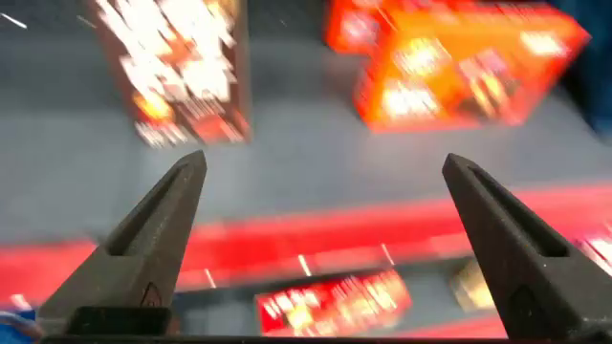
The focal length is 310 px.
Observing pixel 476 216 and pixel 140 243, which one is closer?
pixel 140 243

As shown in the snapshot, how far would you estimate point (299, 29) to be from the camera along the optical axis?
46.1 cm

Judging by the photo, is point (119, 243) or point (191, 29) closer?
point (119, 243)

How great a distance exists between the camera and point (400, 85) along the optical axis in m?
0.282

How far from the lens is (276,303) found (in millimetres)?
504

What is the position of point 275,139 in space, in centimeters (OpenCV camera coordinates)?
(-2.6, -2.9, 28.3)

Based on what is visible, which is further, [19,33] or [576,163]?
[19,33]

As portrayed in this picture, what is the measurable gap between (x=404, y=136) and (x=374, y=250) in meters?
0.117

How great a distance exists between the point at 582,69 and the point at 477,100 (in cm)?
15.0

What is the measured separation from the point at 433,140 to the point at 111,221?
0.908 ft

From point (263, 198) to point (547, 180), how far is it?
0.819 feet

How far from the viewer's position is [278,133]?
0.290 m

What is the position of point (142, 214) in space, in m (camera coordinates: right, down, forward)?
(-0.045, 0.012, 0.087)

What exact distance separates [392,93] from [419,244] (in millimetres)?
136

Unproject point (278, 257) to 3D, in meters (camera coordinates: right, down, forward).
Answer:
(-0.020, 0.065, 0.240)

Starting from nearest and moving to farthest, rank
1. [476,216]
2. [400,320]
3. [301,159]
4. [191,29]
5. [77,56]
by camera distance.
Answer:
[476,216] → [191,29] → [301,159] → [77,56] → [400,320]

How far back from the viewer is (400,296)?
19.79 inches

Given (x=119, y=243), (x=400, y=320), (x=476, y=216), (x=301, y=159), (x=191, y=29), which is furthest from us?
(x=400, y=320)

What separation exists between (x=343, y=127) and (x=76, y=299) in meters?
0.265

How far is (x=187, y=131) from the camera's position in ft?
0.866

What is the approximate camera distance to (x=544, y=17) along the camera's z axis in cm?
27.9

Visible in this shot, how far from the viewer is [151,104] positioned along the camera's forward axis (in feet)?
0.801

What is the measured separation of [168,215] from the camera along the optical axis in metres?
0.088
